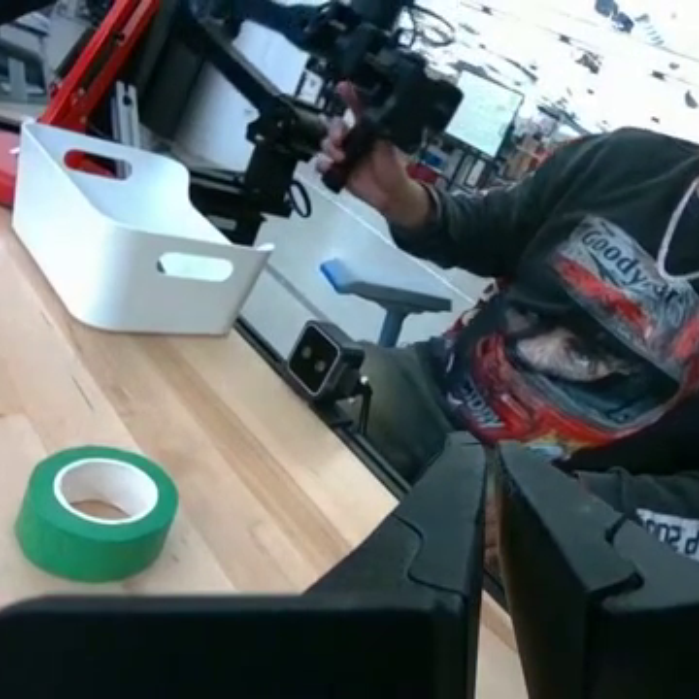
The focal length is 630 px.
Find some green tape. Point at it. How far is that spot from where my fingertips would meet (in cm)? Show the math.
Where the fingertips would meet: pixel (491, 466), depth ≈ 11.0 cm
Green tape: pixel (92, 550), depth ≈ 25.3 cm
Forward = object depth - fingertip depth = 25.3 - 11.0 = 14.3 cm
Right of the fingertips ≈ -14.8 cm
Down from the fingertips ≈ 6.0 cm
Straight-line distance = √(forward² + right² + down²) = √(14.3² + (-14.8)² + 6.0²) = 21.4 cm
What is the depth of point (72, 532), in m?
0.250
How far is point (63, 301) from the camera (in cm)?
40.7
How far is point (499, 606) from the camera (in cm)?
37.0
